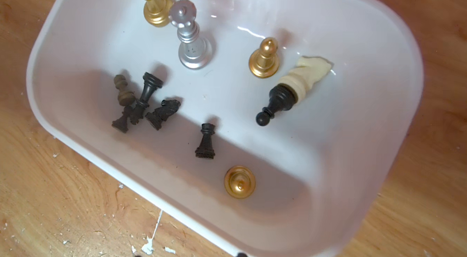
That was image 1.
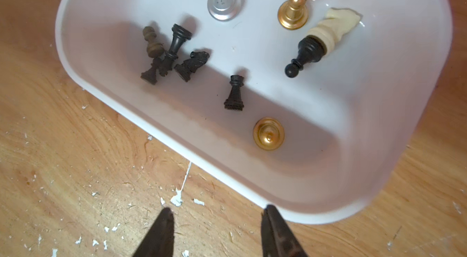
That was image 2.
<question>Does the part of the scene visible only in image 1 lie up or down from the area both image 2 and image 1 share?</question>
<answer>Up.</answer>
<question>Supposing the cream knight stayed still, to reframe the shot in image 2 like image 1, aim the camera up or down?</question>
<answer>Up.</answer>
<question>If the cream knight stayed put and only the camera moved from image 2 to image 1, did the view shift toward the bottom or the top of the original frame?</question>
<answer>The top.</answer>
